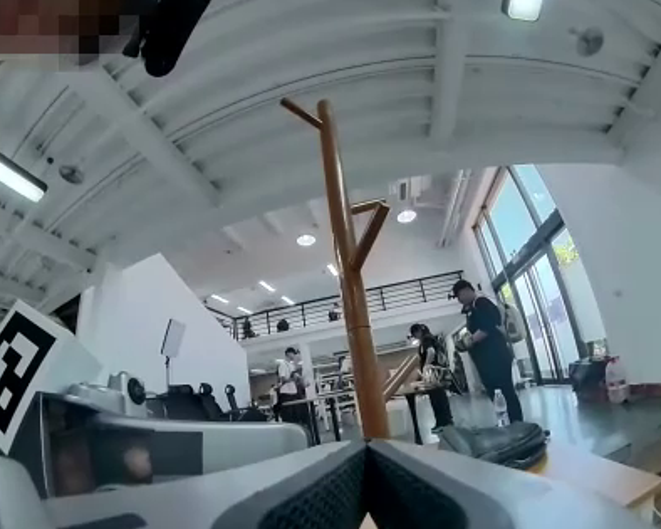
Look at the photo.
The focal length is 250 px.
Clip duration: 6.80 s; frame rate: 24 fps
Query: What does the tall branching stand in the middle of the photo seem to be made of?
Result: It seems to be made of brown wood.
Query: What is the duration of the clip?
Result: The clip lasts 6.80 s.
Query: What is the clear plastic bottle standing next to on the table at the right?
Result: It is standing next to a dark, soft-looking bag or pouch.
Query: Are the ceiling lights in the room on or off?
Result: The ceiling lights are on.
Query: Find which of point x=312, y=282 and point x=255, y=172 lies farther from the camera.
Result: Point x=312, y=282, I'd say.
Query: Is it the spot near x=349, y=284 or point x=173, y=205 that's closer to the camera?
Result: The spot near x=349, y=284.
